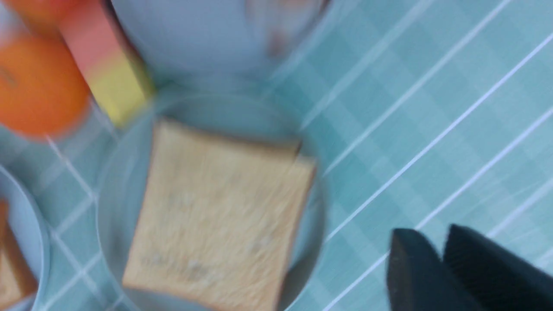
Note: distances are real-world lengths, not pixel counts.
spatial distance pixel column 173, row 129 to pixel column 23, row 290: 7.4 inches.
distance from camera to pixel column 361, row 246: 12.8 inches.
Distance (pixel column 6, row 199, pixel column 361, row 246): 12.1 inches.
range to pixel column 6, row 199: 13.4 inches.
camera depth of pixel column 178, row 202: 12.0 inches.
pixel column 179, row 55 camera distance: 13.7 inches.
nearer to lens (pixel column 406, row 289 / pixel column 23, row 290): Pixel column 406, row 289.
direct distance pixel column 178, row 202–pixel column 406, row 289: 9.5 inches.
